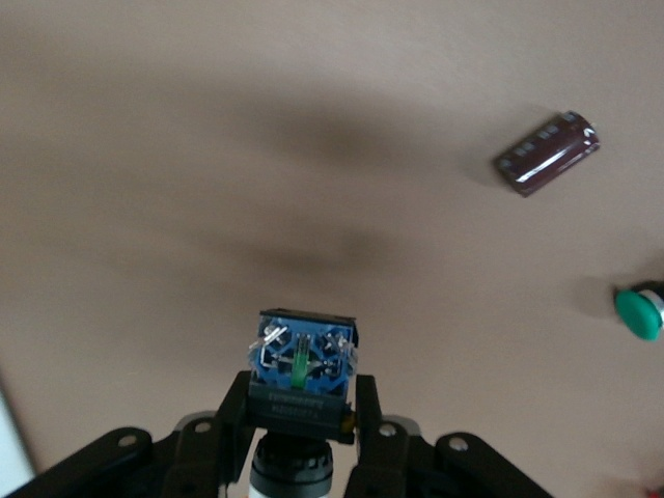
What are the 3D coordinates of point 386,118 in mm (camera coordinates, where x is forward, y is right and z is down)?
(265, 34, -87)

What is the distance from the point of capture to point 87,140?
28.5 centimetres

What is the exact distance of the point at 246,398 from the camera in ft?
0.461

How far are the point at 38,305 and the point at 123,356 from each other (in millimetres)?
83

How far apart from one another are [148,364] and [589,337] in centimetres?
37.6

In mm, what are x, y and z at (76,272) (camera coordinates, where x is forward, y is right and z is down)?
(329, -213, 18)

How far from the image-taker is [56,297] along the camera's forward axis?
1.116ft

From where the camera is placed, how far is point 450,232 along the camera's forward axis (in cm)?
29.2

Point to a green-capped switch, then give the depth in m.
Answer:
(637, 311), 0.283 m

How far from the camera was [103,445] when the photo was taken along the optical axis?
107 millimetres

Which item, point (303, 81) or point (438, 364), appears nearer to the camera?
point (303, 81)

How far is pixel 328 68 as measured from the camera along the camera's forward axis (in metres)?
0.256

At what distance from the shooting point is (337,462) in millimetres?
394

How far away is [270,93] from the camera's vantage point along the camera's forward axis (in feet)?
0.866

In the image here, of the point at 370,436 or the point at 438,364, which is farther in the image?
the point at 438,364

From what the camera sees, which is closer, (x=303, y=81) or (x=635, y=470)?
(x=303, y=81)

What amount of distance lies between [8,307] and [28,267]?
51 mm

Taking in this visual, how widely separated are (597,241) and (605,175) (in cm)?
4.8
